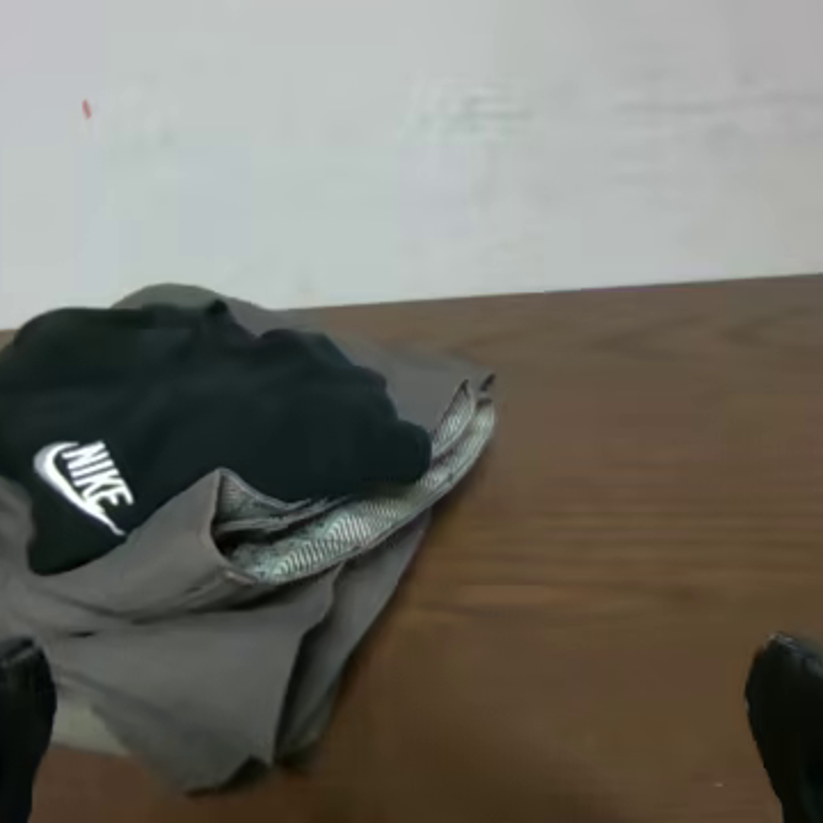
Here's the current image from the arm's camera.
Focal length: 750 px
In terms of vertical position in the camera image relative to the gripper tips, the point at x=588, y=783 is further down.
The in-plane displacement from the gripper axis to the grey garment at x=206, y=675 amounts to 2 inches to the left and 4 inches down.
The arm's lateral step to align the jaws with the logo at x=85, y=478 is 4 inches to the left.
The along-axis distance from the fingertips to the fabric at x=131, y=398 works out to 8 inches.
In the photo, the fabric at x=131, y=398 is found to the left of the gripper.
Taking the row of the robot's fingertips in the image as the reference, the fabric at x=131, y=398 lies above it.
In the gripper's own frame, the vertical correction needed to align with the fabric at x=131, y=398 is 2 inches down.
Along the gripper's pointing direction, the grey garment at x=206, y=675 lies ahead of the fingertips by 4 inches.
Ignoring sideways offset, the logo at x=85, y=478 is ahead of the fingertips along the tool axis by 6 inches.
